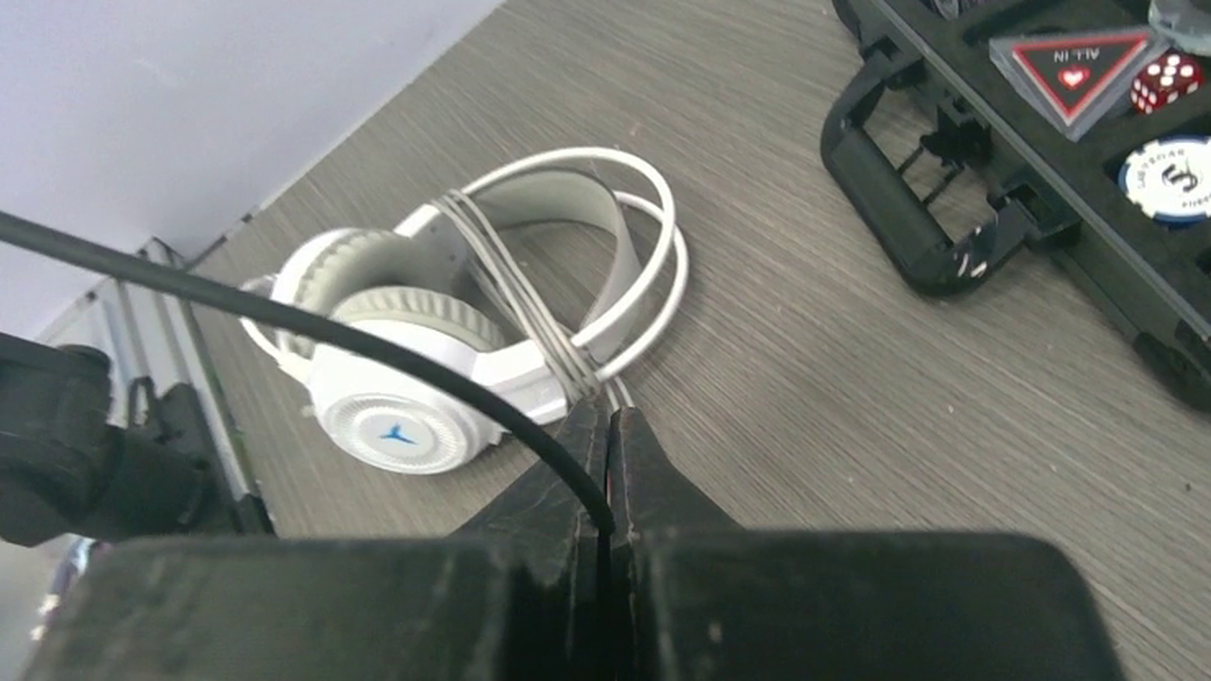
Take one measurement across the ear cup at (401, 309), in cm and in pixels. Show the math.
Physical size ~ 7.3 cm
Edge pixels: (348, 298), (499, 330)
Apparent size = sqrt((499 - 348)**2 + (330 - 298)**2) = 154 px
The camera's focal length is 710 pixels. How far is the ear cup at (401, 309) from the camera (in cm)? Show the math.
Distance = focal length * physical size / apparent size = 710 * 7.3 / 154 = 33.7 cm
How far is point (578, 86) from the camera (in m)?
0.524
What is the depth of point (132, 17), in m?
0.550
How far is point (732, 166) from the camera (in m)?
0.426
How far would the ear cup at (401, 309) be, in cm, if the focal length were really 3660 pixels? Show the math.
Distance = focal length * physical size / apparent size = 3660 * 7.3 / 154 = 173.5 cm
